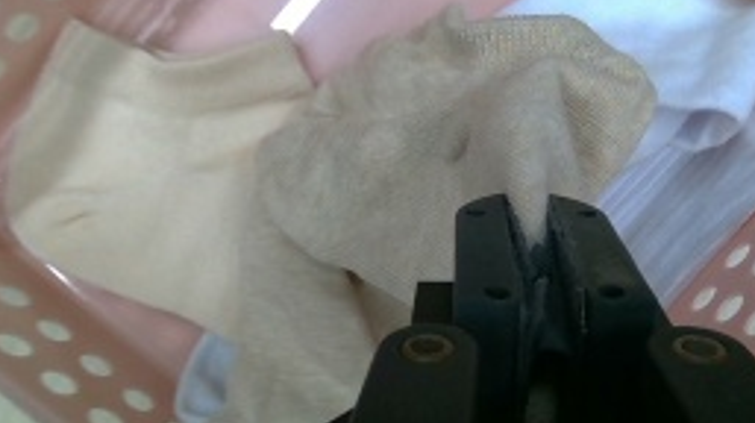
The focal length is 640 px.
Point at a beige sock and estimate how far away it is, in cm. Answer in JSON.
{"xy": [148, 121], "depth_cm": 19.0}
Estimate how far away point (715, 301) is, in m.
0.171
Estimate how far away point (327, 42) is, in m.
0.195
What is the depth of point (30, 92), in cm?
19.2
